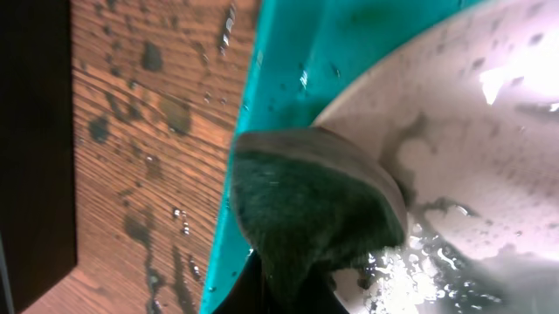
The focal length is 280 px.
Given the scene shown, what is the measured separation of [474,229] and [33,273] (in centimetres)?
23.8

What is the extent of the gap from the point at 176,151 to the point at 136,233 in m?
0.070

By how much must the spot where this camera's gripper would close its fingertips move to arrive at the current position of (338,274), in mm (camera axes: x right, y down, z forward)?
(23, 12, 15)

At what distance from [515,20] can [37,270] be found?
263 millimetres

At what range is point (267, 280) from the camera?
7.1 centimetres

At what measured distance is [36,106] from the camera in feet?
0.462

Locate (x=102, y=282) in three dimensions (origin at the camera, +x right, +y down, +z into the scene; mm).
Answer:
(-131, 92, 207)

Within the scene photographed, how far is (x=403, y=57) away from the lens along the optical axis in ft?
0.270

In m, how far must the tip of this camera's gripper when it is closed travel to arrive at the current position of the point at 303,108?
0.053

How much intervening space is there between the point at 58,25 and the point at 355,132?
0.491ft

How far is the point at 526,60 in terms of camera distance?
7.3 cm

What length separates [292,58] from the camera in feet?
0.312

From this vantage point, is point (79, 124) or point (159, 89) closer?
point (159, 89)

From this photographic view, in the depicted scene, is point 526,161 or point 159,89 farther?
point 159,89

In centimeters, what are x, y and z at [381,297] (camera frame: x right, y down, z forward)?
(3.8, 5.2, 10.5)

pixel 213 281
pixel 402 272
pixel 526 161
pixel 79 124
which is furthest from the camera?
pixel 79 124

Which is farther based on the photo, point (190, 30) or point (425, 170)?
point (190, 30)

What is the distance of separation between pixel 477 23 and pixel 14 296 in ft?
0.854

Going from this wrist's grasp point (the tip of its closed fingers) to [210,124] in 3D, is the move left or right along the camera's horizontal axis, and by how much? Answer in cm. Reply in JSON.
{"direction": "left", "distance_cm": 3.0}

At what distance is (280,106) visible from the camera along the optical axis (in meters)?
0.102

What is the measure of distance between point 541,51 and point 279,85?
72 mm

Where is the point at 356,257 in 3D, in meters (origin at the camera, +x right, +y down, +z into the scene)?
(0.027, 0.036, 0.100)

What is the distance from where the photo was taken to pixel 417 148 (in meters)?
0.087

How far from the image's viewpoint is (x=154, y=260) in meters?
0.173

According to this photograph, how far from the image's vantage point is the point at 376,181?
8.5 cm

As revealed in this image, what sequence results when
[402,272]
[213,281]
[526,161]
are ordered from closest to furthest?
[526,161], [402,272], [213,281]

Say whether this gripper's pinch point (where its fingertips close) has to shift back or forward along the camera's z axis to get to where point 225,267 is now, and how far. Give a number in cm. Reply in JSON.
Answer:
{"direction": "forward", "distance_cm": 3.3}
